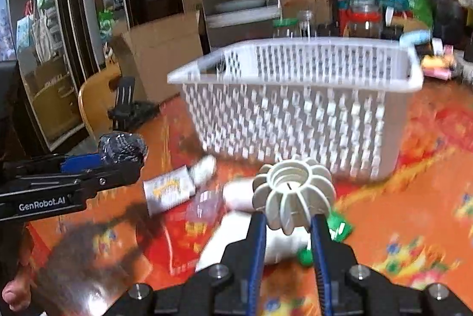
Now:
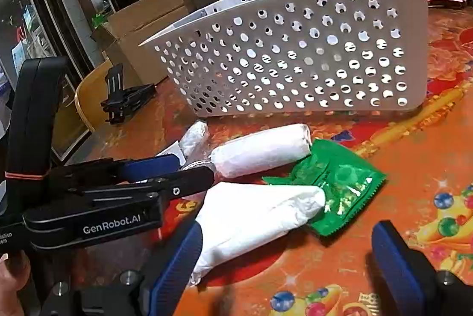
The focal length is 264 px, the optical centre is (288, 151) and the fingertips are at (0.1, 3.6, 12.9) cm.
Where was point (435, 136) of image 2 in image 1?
[396, 201]
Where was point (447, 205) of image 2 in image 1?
[395, 252]
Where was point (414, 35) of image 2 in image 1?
[394, 129]
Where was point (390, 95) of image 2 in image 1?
[367, 167]
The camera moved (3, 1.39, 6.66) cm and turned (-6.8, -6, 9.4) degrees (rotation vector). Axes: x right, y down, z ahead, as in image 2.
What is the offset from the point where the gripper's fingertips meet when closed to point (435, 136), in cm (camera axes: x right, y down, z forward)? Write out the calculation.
Match in image 1: (396, 201)
Lens distortion: too large to triangulate
Depth ≈ 19.7 cm
Right of the camera ≈ 12.4 cm
Down from the camera ≈ -1.2 cm
From the fingertips = (right, down, depth) - fingertips = (12.4, -1.2, 19.7) - (0.1, 3.6, 12.9) = (12.3, -4.8, 6.8) cm
Between the fingers? no
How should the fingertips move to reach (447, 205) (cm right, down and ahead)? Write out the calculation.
Match in image 1: (395, 252)
Lens distortion: too large to triangulate
Depth ≈ 15.1 cm
Right of the camera ≈ 10.7 cm
Down from the camera ≈ 3.6 cm
From the fingertips = (right, down, depth) - fingertips = (10.7, 3.6, 15.1) - (0.1, 3.6, 12.9) = (10.6, 0.0, 2.2) cm
Between the fingers? no
